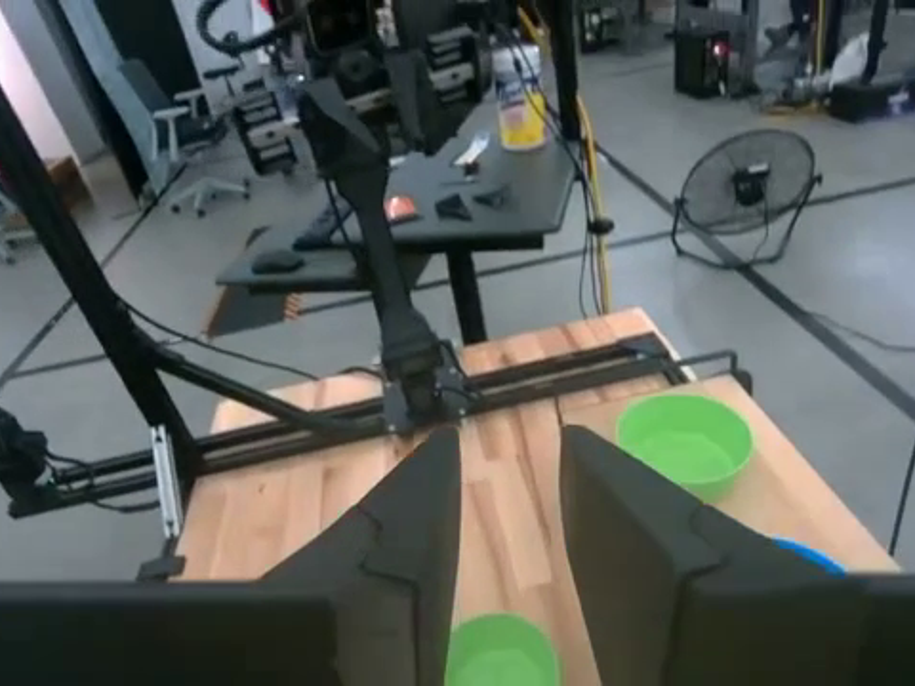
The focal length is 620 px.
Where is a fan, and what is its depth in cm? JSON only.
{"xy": [753, 180], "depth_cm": 257.3}
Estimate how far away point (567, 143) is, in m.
1.450
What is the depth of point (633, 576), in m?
0.073
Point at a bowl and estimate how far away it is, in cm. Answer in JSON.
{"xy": [681, 431], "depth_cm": 59.4}
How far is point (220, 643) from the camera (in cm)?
3.5
